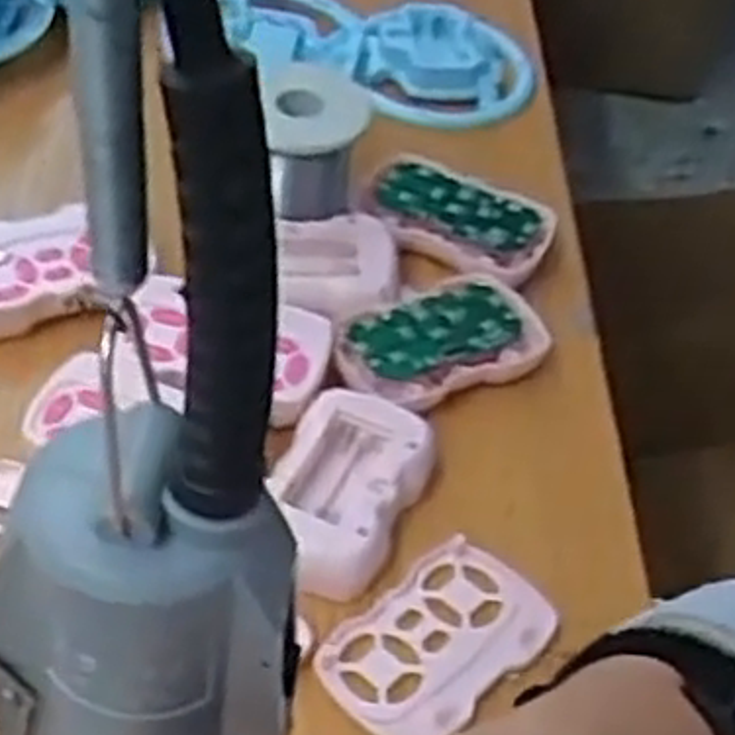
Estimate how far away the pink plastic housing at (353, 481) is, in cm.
49.5
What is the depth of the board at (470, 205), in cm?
60.5
